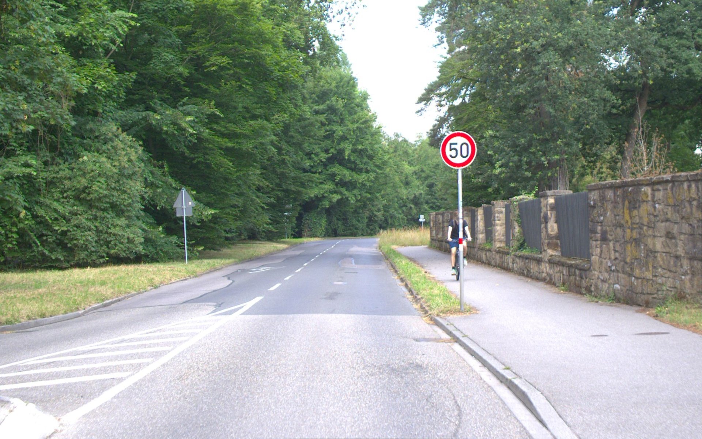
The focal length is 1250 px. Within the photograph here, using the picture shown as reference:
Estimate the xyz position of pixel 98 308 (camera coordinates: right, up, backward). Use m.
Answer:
(-4.96, -1.84, -24.83)

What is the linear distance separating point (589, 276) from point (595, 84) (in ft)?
73.4

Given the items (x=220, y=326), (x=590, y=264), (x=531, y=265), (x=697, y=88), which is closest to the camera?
(x=220, y=326)

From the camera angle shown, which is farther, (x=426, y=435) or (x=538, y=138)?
(x=538, y=138)

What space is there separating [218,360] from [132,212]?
29967mm

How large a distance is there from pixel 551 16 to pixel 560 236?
1797cm

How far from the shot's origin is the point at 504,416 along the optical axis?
9.24 meters

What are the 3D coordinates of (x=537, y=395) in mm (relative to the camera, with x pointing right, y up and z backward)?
(1519, -1442, -10075)

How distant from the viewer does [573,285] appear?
24627 mm

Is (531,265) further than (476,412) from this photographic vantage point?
Yes

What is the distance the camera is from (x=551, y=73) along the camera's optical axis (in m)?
43.1

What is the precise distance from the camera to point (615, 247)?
21269 millimetres

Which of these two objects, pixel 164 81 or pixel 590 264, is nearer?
pixel 590 264

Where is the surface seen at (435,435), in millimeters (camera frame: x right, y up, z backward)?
(585, -1481, -8461)

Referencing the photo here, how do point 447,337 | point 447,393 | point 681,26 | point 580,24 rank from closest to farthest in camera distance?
point 447,393, point 447,337, point 580,24, point 681,26

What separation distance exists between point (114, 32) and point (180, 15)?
8501 mm

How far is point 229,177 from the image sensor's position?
5474cm

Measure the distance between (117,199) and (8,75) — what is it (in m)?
16.2

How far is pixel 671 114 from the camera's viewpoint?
186 ft

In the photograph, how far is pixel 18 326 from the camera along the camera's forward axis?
20.9 m

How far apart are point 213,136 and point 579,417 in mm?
43661

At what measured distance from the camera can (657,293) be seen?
19.2 metres

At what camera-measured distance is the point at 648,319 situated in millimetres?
16817
